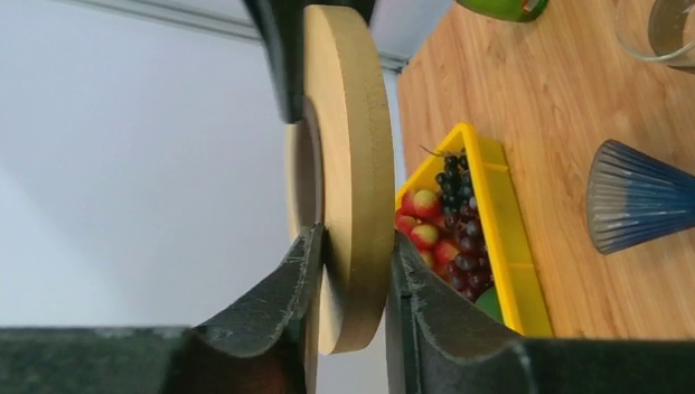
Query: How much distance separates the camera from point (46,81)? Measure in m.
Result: 0.713 meters
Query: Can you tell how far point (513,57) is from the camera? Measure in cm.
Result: 59.9 centimeters
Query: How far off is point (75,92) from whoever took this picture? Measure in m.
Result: 0.721 meters
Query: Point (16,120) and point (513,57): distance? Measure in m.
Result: 0.676 meters
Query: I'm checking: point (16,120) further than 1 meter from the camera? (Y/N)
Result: N
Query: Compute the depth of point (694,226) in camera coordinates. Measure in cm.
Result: 34.7 centimeters
